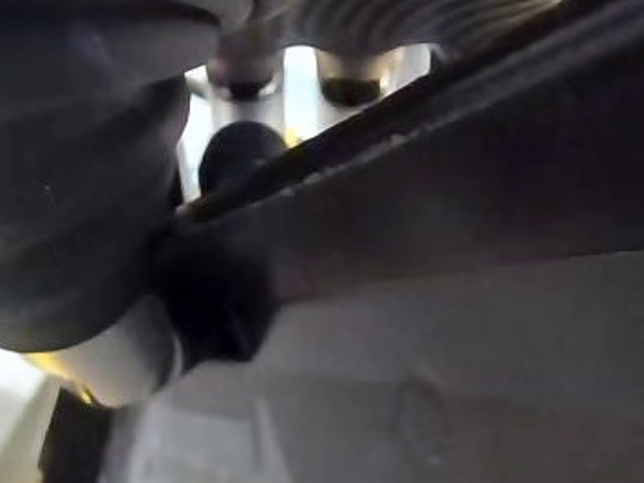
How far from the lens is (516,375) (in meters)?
0.071

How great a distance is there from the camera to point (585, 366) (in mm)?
66

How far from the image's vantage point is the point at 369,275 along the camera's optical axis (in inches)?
3.17

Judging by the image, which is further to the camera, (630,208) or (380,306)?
(380,306)

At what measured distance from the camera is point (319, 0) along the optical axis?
8.6 centimetres

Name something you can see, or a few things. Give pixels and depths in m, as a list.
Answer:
- housing [516, 400]: 0.071 m

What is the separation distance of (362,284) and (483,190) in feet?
0.080

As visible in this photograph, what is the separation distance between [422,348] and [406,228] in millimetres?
18

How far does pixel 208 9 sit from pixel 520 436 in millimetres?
65

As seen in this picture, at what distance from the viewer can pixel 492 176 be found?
6.4 centimetres

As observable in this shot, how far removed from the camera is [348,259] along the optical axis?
0.080m

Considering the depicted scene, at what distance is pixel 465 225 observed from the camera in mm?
69

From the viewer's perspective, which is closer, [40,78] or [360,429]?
[40,78]

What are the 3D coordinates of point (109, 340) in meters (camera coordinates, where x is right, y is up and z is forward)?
(-0.033, -0.015, 0.080)

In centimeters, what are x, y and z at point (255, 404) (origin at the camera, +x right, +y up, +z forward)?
(-1.2, -3.1, 10.0)

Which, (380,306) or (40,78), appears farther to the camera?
(380,306)

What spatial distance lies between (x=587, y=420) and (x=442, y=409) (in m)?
0.018

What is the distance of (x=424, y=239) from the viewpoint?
0.239ft
